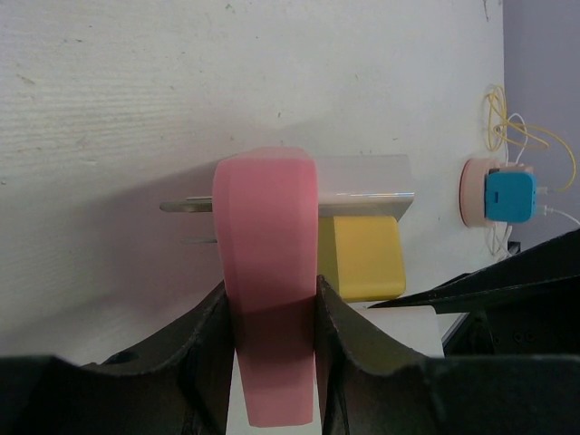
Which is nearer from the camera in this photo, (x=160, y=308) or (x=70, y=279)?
(x=70, y=279)

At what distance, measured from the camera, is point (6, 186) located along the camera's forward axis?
0.460ft

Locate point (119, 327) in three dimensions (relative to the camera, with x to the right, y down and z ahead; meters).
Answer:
(-0.088, 0.053, 0.174)

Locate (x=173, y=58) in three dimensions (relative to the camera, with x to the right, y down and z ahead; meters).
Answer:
(-0.065, -0.086, 0.186)

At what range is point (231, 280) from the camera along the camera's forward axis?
113 millimetres

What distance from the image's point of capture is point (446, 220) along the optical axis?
0.460m

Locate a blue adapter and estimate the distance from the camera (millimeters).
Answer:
(509, 195), 451 millimeters

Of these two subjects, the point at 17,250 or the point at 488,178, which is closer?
the point at 17,250

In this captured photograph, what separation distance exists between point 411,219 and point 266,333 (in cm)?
29.9

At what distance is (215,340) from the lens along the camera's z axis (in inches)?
3.86

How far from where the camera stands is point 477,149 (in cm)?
52.8

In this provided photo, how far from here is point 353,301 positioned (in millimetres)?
168

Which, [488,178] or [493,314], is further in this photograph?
[488,178]

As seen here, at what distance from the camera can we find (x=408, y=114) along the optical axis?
0.371 m

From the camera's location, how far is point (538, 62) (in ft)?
2.016

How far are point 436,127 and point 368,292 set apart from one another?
1.070 ft

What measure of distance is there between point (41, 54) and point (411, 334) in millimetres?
197

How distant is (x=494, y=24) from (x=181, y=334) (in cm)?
67.6
